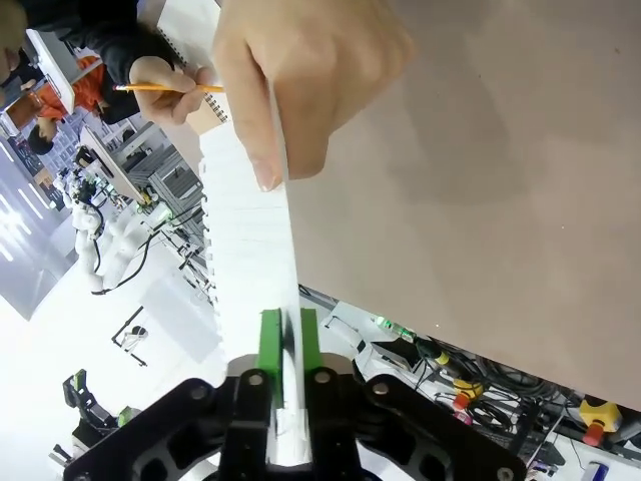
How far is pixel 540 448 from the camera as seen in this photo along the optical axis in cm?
73.9

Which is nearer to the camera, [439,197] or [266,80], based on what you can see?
[266,80]

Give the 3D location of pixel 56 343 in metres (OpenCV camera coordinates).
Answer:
(-2.020, 0.716, 2.204)

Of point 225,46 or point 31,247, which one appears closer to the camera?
point 225,46

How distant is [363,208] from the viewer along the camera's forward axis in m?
0.398

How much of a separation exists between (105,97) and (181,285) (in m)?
1.417

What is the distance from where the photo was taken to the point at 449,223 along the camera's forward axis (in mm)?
317

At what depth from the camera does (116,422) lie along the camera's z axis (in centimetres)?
47.2

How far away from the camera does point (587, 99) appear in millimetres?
149

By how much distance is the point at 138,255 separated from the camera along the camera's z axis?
2.336 m

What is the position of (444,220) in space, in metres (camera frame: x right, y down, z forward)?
(0.111, -0.026, 0.318)

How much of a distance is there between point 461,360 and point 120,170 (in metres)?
1.884

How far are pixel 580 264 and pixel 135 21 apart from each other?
0.604 meters

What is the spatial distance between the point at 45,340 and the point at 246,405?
3.057m

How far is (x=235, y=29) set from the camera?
0.132 metres

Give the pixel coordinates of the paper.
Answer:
(250, 241)

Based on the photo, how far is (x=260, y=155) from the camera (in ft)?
0.494

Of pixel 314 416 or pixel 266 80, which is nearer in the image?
pixel 314 416
